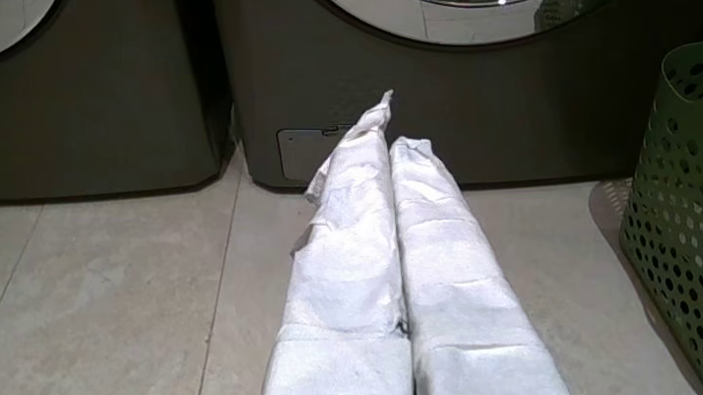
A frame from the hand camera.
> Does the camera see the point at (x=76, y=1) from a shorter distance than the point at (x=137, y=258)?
Yep
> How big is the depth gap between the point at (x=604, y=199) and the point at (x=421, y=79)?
Roughly 15.9 centimetres farther from the camera.
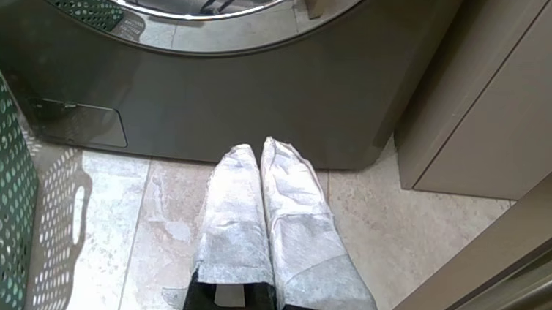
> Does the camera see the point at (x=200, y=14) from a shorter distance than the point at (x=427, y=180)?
Yep
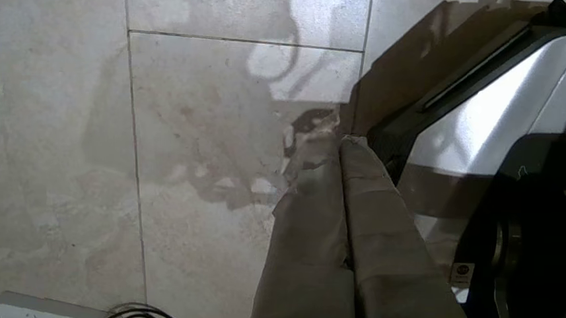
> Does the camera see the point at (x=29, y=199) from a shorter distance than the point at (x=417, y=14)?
Nope
